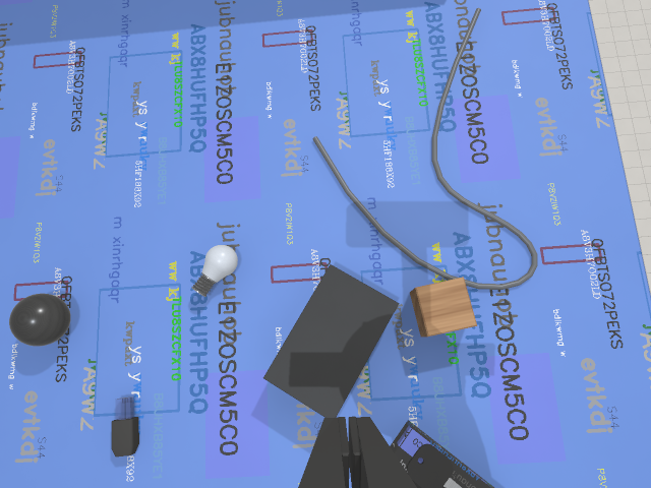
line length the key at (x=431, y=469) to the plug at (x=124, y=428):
22.1 cm
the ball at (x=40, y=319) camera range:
33.1 cm
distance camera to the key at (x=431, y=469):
30.3 cm
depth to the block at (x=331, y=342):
31.8 cm
